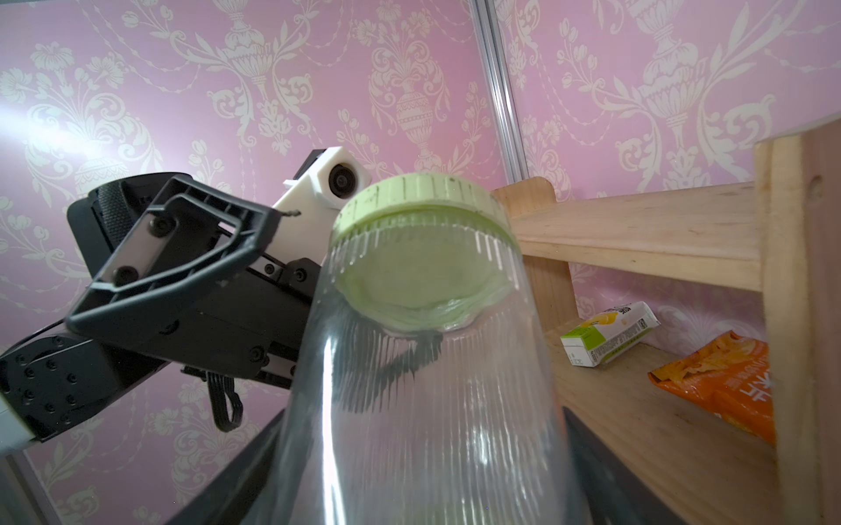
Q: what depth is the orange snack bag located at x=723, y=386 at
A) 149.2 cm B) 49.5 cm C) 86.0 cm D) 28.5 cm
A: D) 28.5 cm
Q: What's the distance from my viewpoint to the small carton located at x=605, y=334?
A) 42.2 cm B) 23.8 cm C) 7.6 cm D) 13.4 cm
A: A) 42.2 cm
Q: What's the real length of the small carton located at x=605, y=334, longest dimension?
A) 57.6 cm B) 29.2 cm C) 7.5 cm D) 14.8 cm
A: D) 14.8 cm
